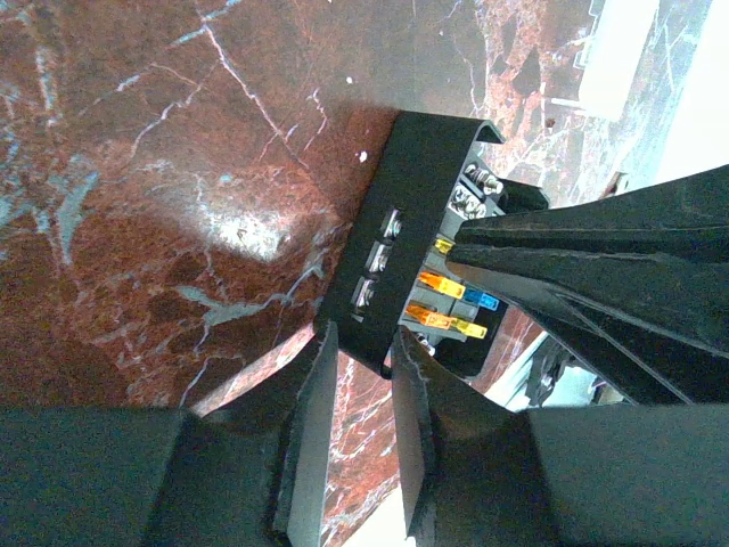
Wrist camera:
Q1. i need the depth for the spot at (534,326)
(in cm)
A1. 37.3 cm

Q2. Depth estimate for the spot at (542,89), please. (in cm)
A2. 23.3 cm

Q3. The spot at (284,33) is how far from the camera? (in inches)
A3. 4.3 in

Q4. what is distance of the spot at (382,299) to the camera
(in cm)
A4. 14.2 cm

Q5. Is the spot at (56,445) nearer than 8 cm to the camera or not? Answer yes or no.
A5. yes

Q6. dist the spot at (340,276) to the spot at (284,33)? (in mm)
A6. 75 mm

